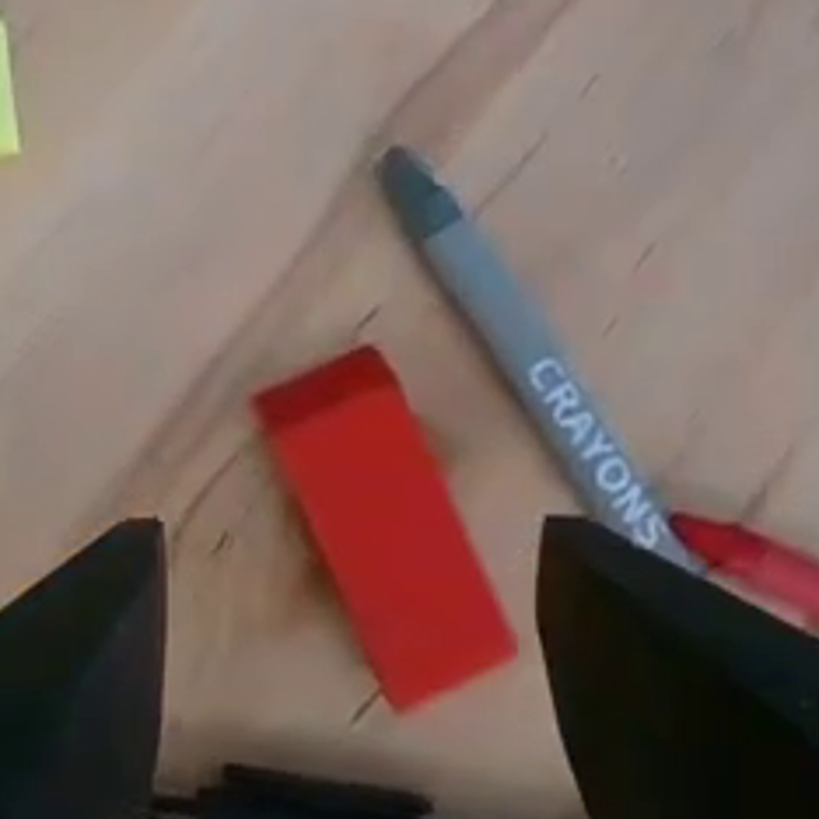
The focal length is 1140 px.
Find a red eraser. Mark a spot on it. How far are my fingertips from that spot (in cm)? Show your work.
Where the fingertips would meet: pixel (372, 563), depth ≈ 10.9 cm
Red eraser: pixel (358, 467), depth ≈ 16.1 cm
Forward = object depth − fingertip depth = 16.1 − 10.9 = 5.2 cm
Right of the fingertips ≈ 0.3 cm
Down from the fingertips ≈ -0.5 cm
Distance = √(forward² + right² + down²) = √(5.2² + 0.3² + (-0.5)²) = 5.2 cm
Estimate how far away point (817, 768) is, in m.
0.064
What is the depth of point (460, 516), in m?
0.162
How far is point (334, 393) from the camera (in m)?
0.164
